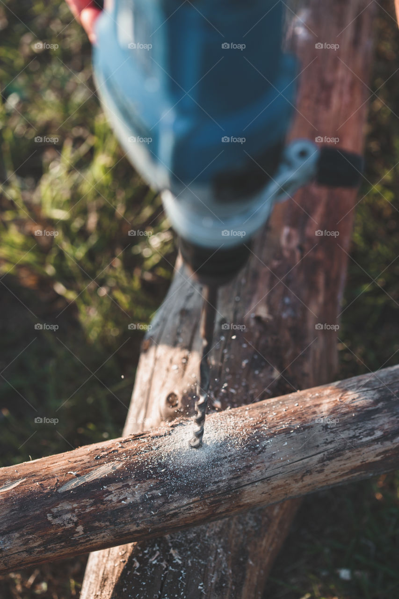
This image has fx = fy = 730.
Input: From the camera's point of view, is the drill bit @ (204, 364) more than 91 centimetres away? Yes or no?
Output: no
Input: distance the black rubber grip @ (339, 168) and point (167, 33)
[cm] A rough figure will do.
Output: distance from the black rubber grip @ (339, 168) to point (167, 33) is roughly 18 centimetres
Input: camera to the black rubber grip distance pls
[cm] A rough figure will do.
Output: The range from the camera to the black rubber grip is 44 centimetres.
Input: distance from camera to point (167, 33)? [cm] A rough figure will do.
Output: From the look of it, point (167, 33) is 29 centimetres from the camera.
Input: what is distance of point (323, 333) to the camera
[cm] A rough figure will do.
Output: The camera is separated from point (323, 333) by 48 centimetres.
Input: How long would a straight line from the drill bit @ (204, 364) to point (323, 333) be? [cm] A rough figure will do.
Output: The drill bit @ (204, 364) and point (323, 333) sit about 11 centimetres from each other.
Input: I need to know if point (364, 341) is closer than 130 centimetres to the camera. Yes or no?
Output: yes
